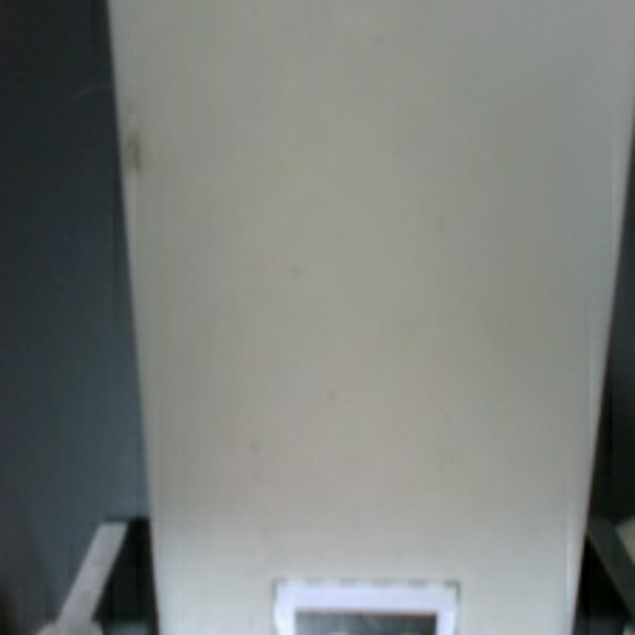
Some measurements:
<question>Distance of the spot at pixel (318, 432) from the lens? Use mm. Digits only.</question>
<answer>66</answer>
<question>How far off is the spot at pixel (318, 474) from whoever took this picture? Use mm. Digits only.</question>
<answer>68</answer>
<question>Who's closer to the camera, the spot at pixel (114, 126) or the spot at pixel (92, 523)?</question>
<answer>spot at pixel (114, 126)</answer>
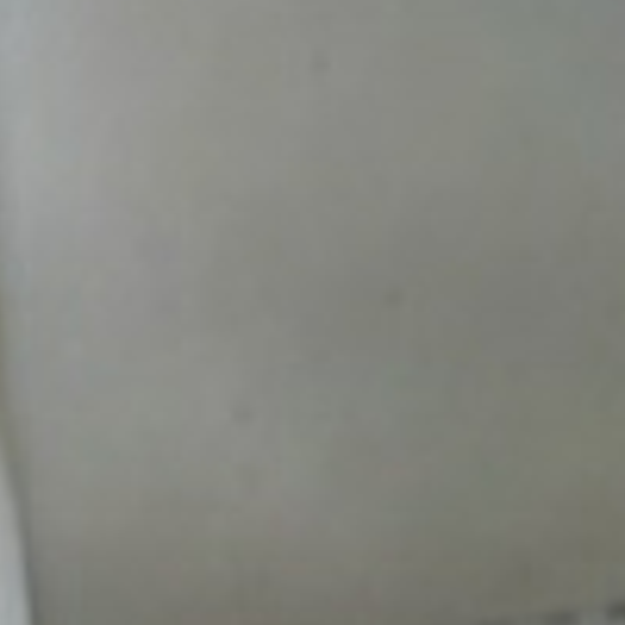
<question>Distance of the spot at pixel (403, 384) from the lens? Use mm. Digits only.</question>
<answer>64</answer>
<question>How far off is the spot at pixel (303, 365) from whoever took this picture? Use mm. Digits only.</question>
<answer>62</answer>
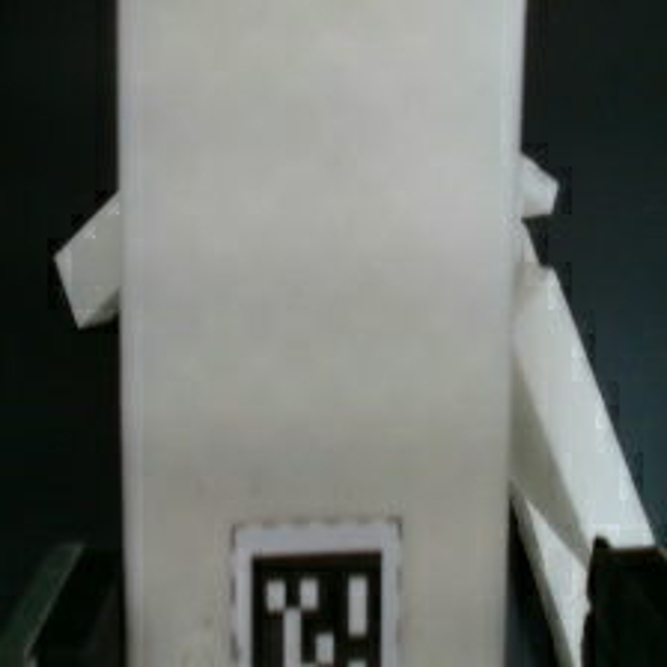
<question>Distance of the spot at pixel (576, 617) from the lens? Use mm. Digits only.</question>
<answer>211</answer>
<question>How far off is the spot at pixel (58, 287) from whoever took this picture? Use mm. Digits only.</question>
<answer>233</answer>
